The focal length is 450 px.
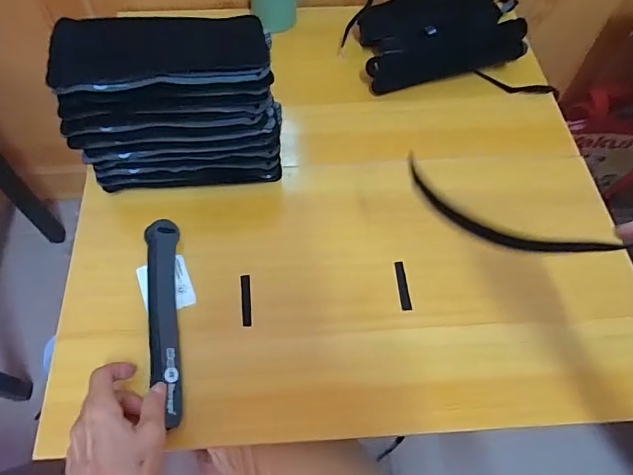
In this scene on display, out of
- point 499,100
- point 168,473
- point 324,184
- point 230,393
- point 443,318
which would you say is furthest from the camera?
point 168,473

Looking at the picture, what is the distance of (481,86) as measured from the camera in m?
0.628

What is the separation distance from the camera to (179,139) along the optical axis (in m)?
0.459

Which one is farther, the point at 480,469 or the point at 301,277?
the point at 480,469

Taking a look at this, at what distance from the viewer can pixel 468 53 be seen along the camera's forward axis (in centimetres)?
63.6

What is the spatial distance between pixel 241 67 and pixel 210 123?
0.212 ft

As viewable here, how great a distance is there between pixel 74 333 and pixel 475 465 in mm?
751

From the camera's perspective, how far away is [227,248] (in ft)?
1.583

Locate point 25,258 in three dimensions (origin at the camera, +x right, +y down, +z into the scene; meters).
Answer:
(-0.687, 0.050, 1.023)

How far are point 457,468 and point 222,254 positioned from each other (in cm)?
65.8

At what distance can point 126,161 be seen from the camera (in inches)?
18.14

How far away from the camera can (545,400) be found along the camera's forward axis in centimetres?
43.8

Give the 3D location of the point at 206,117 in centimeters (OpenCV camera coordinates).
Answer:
(-11.1, -12.0, 44.5)

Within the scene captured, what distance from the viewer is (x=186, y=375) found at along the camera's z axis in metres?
0.410

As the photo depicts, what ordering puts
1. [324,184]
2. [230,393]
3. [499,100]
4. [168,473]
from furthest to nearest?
[168,473]
[499,100]
[324,184]
[230,393]

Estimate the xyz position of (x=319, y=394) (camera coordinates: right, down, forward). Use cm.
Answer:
(0.2, 14.8, 42.8)

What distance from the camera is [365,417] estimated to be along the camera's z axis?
427 millimetres

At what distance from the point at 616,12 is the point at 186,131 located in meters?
0.771

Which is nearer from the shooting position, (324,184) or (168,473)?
(324,184)

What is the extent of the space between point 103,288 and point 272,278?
0.581ft

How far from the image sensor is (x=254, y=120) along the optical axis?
44.6 centimetres

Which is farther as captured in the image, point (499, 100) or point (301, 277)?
point (499, 100)

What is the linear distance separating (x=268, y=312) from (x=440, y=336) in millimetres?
172
